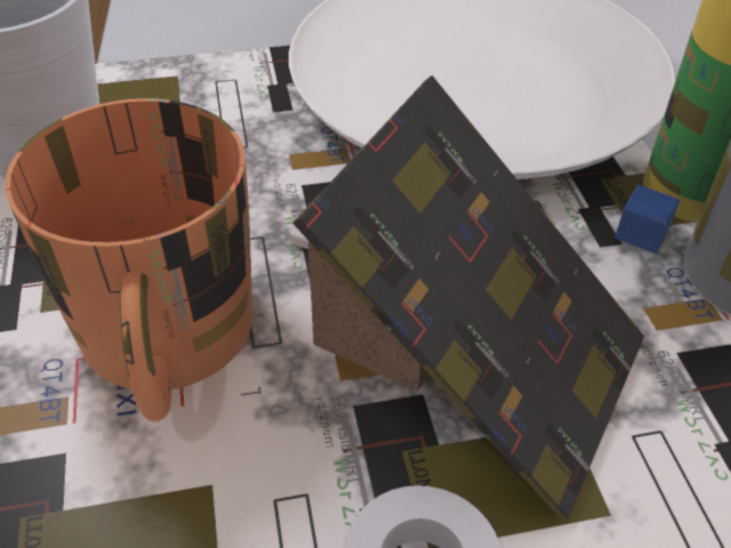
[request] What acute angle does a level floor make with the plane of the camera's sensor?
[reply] 44°
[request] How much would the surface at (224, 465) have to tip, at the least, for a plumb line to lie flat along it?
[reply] 90°
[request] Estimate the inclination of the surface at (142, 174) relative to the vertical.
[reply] 3°
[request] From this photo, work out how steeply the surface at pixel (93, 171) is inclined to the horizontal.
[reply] 87°
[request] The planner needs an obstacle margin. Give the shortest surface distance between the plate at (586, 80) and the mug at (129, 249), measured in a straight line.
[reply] 0.101 metres
